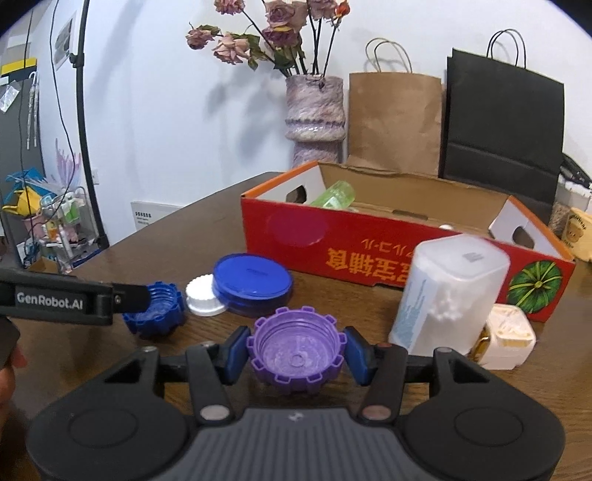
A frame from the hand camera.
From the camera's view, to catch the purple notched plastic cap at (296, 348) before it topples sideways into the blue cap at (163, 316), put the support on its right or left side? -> left
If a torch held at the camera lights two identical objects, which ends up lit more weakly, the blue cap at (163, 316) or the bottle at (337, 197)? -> the bottle
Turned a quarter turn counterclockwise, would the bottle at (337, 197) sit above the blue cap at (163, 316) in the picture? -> yes
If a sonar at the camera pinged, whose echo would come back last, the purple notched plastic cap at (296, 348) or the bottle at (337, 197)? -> the bottle
